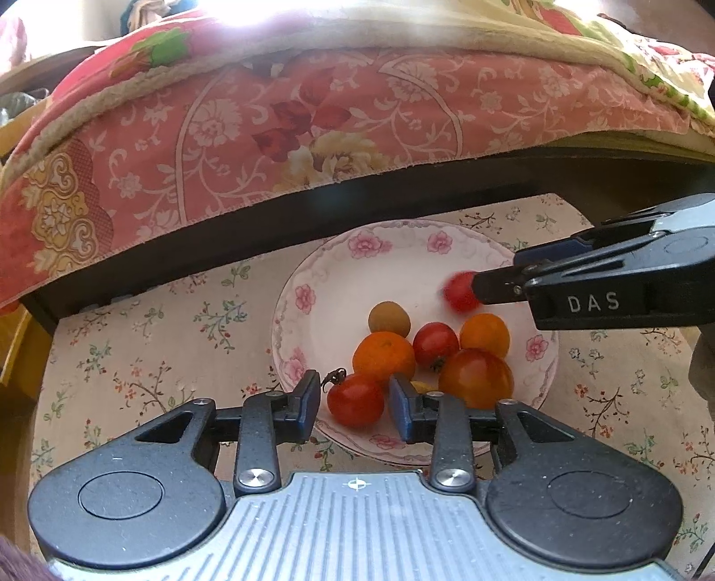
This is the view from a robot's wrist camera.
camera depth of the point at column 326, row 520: 5.1 cm
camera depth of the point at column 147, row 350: 23.2 cm
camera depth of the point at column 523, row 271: 14.4 cm
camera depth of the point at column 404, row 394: 11.8 cm
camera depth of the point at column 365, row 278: 25.0 cm
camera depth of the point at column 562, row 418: 17.8 cm
